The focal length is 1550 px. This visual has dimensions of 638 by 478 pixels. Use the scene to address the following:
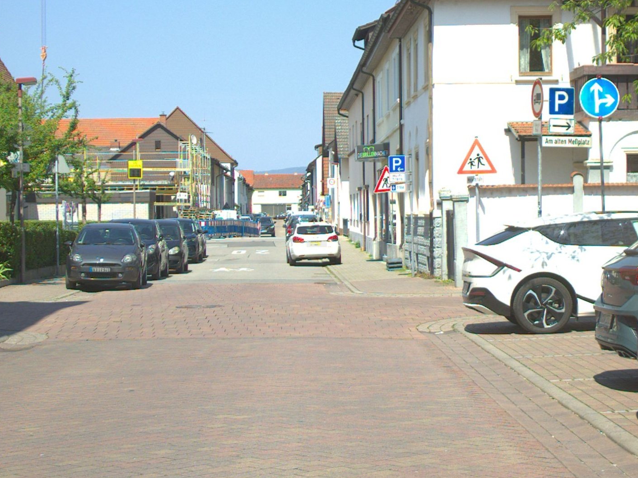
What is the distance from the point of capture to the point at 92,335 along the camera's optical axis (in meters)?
20.8

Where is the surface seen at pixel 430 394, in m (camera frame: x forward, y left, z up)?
(13.38, -0.96, -1.34)

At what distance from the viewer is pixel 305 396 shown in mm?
13333

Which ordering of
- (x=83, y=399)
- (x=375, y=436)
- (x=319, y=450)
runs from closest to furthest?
(x=319, y=450)
(x=375, y=436)
(x=83, y=399)

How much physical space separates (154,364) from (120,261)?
1823 cm

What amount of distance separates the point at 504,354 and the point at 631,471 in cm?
818

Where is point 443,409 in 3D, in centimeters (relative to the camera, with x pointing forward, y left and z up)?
(1227, -99, -135)

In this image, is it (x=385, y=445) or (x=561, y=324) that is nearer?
(x=385, y=445)

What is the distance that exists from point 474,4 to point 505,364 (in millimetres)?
20105

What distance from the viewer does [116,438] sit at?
10.7m

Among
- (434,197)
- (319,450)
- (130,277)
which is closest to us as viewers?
(319,450)

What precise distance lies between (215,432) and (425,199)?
102ft

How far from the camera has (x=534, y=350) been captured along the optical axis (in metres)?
17.6

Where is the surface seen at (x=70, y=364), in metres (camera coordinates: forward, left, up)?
(16.53, 2.65, -1.33)

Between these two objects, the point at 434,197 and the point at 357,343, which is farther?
the point at 434,197

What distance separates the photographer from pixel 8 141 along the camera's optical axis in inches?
1492

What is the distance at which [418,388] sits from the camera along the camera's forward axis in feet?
45.4

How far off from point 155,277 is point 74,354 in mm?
16809

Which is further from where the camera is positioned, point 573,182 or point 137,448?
point 573,182

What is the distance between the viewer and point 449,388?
13.8m

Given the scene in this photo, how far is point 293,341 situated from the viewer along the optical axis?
63.1 feet

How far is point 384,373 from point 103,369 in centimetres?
292

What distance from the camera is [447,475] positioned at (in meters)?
9.05
